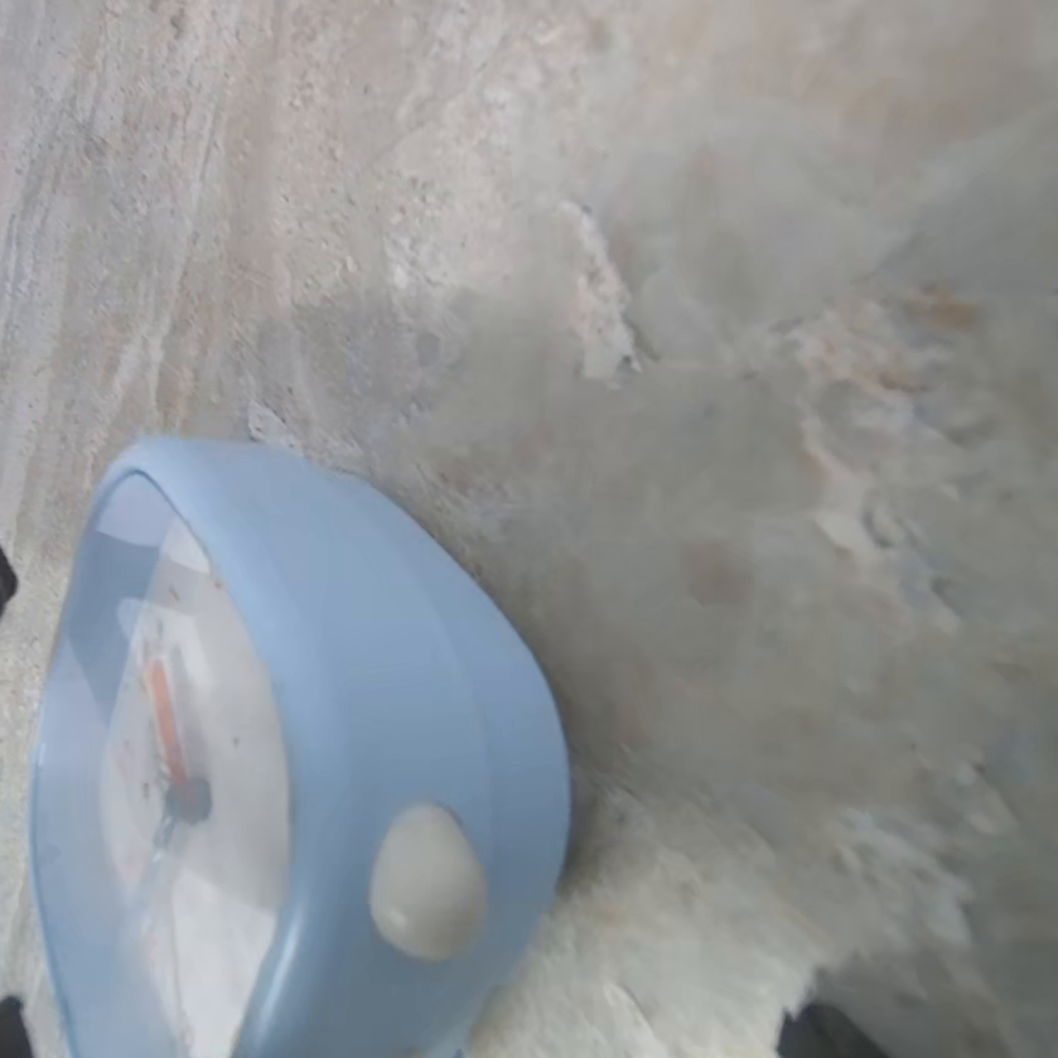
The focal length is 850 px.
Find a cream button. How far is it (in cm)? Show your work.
Position in the image: (430, 877)
Opposite edges: (373, 872), (487, 893)
Size in pixels = √((487 − 373)² + (893 − 872)²) = 116 px
True size ≈ 1.2 cm
Distance = focal length × true size ÷ size in pixels = 850 × 1.2 ÷ 116 = 8.8 cm
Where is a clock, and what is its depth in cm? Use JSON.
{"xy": [310, 795], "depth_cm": 8.7}
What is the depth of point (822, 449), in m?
0.096
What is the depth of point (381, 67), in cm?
14.6
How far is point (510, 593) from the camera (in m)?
0.127
